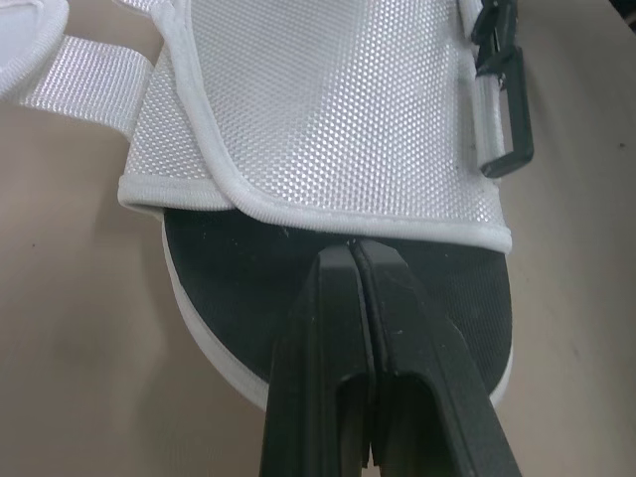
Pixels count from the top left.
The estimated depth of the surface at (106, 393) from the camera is 4.4 in.
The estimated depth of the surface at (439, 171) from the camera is 4.4 in.
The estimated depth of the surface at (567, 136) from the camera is 6.7 in.
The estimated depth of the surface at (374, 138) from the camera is 4.3 in.
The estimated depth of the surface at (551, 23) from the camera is 8.4 in.
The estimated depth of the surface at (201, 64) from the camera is 4.4 in.
